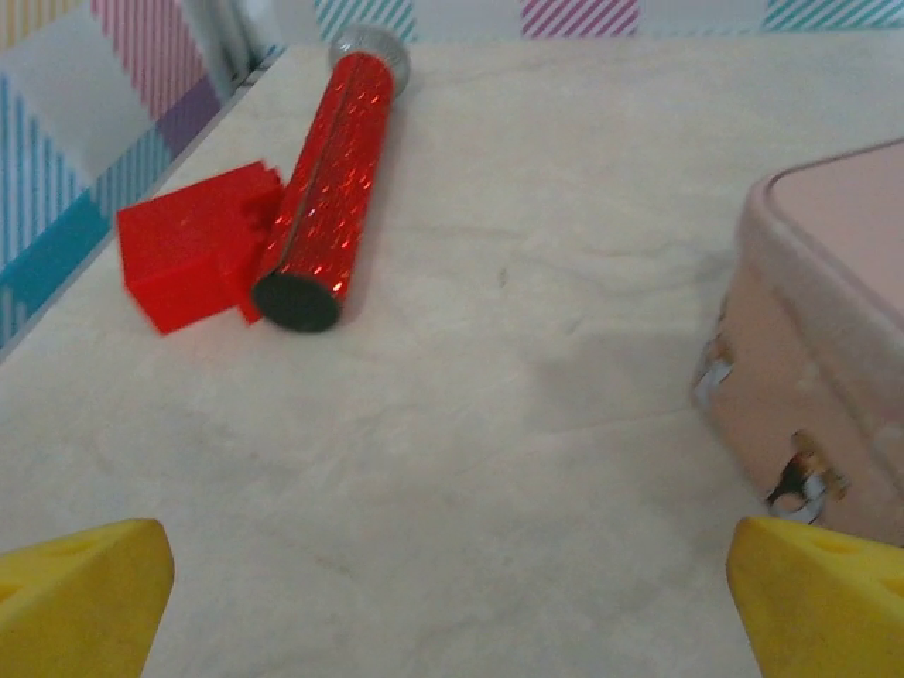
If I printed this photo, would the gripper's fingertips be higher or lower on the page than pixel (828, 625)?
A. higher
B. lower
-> A
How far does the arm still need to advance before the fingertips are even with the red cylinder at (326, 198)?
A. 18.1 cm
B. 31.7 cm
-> A
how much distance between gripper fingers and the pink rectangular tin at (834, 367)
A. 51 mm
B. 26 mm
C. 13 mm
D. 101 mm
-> D
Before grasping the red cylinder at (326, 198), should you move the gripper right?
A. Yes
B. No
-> B
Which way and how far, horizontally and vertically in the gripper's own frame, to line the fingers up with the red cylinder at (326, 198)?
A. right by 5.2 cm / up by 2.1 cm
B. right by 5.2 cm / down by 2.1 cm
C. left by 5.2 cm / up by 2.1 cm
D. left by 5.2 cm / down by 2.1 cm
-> C
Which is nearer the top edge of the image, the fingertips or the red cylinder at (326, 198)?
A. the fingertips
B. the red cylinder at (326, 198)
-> B
